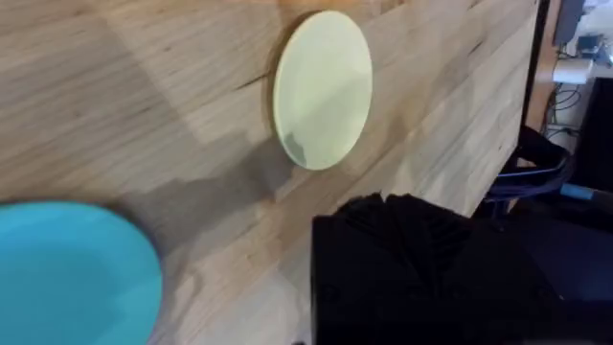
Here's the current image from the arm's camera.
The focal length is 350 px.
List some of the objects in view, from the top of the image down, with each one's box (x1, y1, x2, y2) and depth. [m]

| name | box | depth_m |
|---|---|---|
| pale yellow plate | [273, 11, 373, 170] | 0.268 |
| white paper roll | [553, 58, 594, 84] | 1.829 |
| turquoise plate | [0, 202, 162, 345] | 0.161 |

